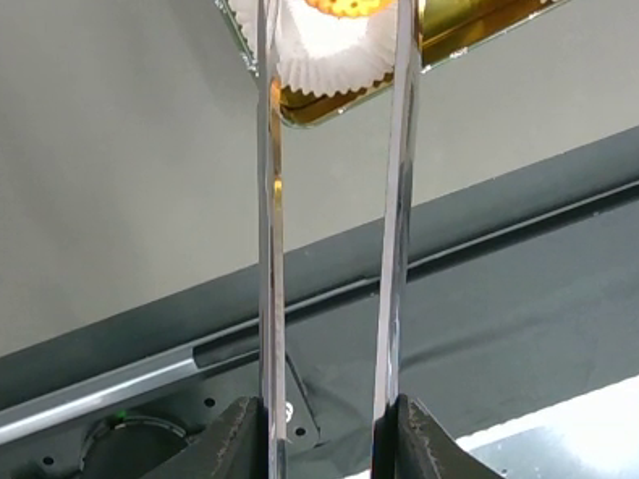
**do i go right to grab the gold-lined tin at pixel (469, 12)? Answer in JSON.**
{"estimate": true}

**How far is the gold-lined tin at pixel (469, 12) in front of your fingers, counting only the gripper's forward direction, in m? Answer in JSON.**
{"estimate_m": 0.182}

